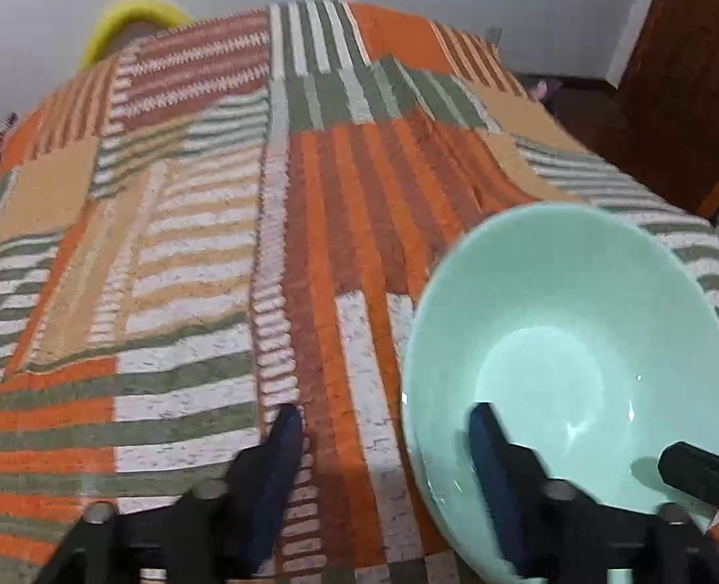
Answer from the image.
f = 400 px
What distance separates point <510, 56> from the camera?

142.1 centimetres

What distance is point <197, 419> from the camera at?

15.7 centimetres

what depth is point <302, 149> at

28.4 centimetres

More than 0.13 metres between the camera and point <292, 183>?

yes

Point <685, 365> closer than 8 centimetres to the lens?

no

